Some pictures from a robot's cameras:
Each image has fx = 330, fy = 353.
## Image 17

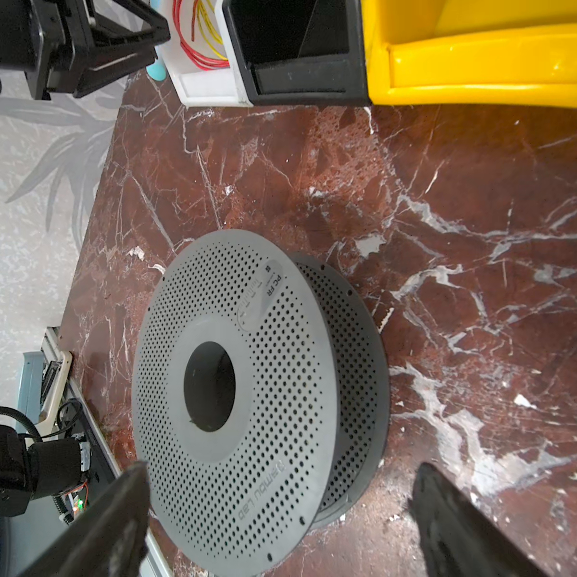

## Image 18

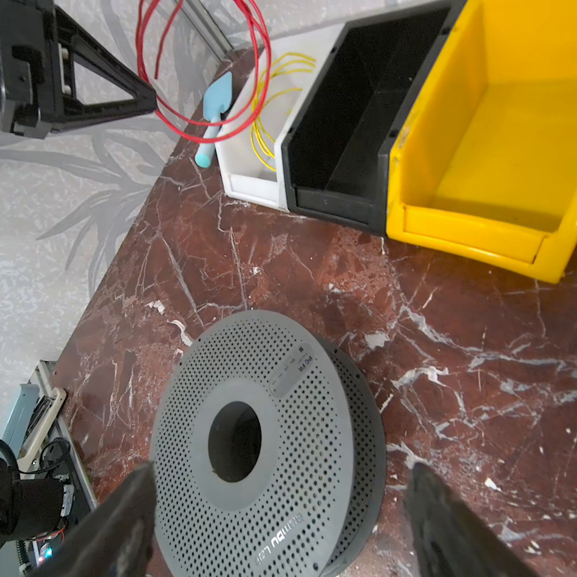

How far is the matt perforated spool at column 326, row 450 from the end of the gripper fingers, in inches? 5.1 inches
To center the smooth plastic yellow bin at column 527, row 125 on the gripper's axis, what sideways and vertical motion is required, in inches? 8.4 inches right, then 3.2 inches up
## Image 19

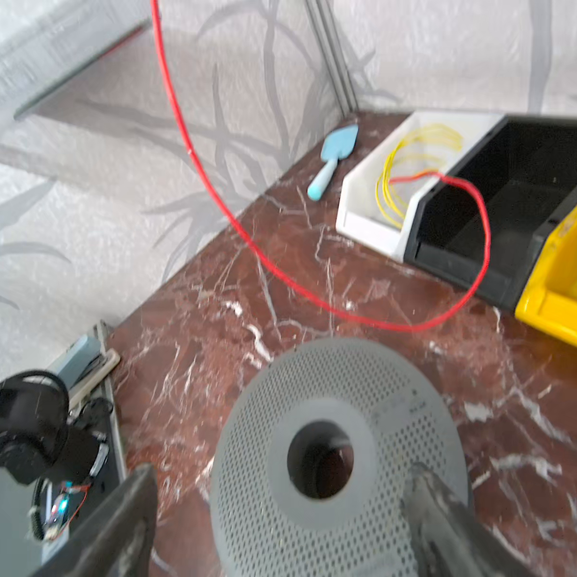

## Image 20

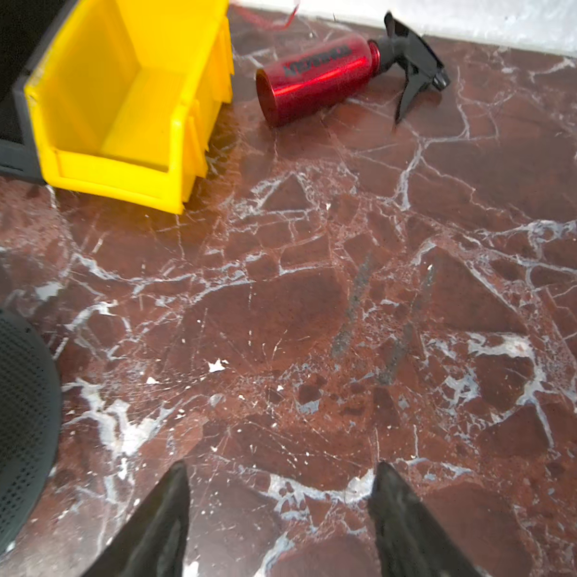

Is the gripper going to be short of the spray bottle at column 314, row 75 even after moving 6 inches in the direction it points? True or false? true
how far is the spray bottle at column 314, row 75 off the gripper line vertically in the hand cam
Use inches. 4.7 inches up
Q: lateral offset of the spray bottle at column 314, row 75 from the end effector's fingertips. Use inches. 1.5 inches right
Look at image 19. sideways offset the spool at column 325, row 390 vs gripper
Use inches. 1.8 inches right
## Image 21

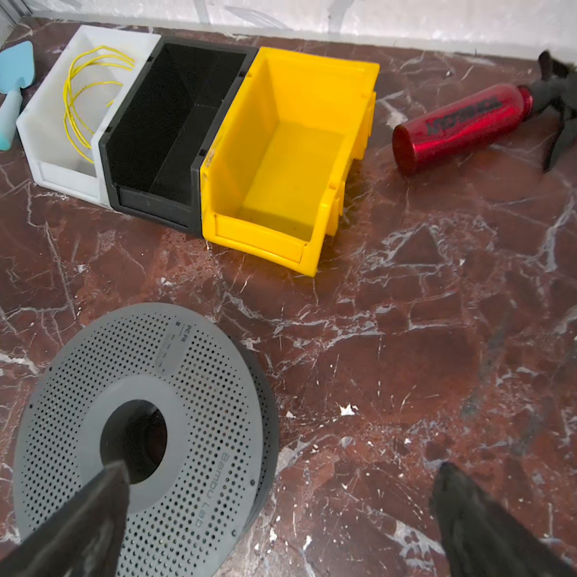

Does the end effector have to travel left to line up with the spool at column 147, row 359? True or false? true
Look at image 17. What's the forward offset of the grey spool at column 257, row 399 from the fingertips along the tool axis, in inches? 3.1 inches
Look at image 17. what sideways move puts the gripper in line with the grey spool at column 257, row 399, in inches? 0.4 inches left
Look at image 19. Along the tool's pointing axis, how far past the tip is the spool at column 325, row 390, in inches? 6.0 inches
